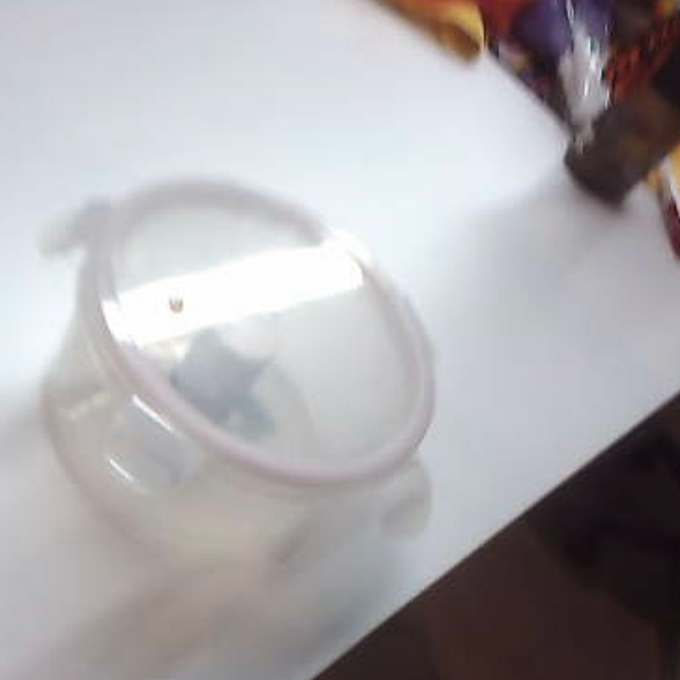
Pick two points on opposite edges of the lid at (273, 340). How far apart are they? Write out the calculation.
Physical size ≈ 15.4 cm
Edge pixels: (94, 245), (429, 423)
Size in the image = √((429 − 94)² + (423 − 245)²) = 379 px
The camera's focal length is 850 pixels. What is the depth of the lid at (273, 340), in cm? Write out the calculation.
Depth = focal length × physical size / size in the image = 850 × 15.4 / 379 = 34.5 cm
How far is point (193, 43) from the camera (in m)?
0.593
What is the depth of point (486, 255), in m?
0.622
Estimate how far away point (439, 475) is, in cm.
46.6
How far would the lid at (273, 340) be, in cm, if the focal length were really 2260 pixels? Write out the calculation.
Depth = focal length × physical size / size in the image = 2260 × 15.4 / 379 = 91.8 cm
